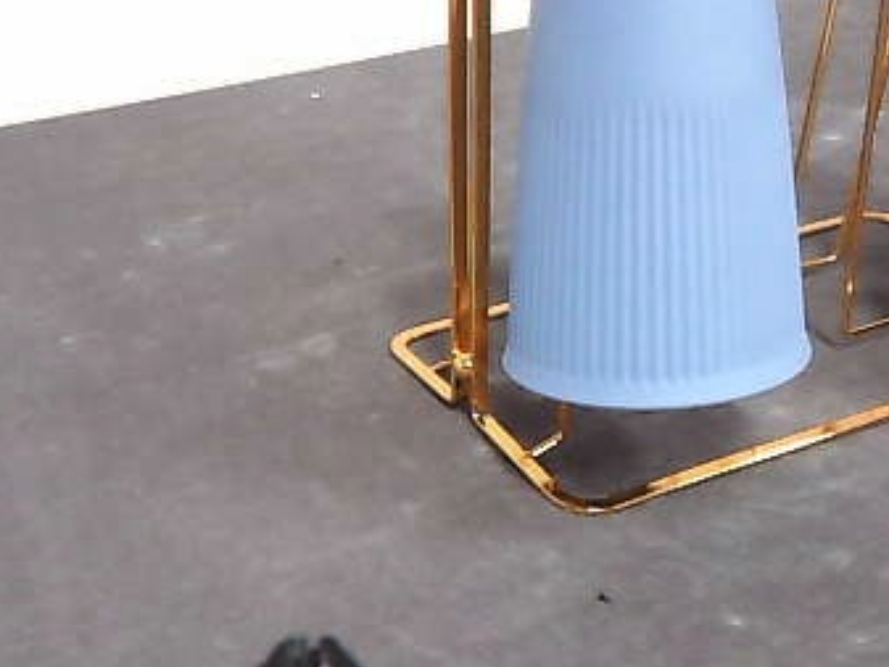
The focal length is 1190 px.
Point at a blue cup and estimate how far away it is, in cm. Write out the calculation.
Position in the image: (652, 238)
Edge pixels: (517, 189), (790, 164)
Size in the image = sqrt((790 - 517)**2 + (189 - 164)**2) = 274 px
True size ~ 6.7 cm
Distance = focal length * true size / size in the image = 1190 * 6.7 / 274 = 29.1 cm
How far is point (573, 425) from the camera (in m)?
0.384
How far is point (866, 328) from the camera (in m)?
0.421
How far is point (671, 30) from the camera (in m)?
0.277
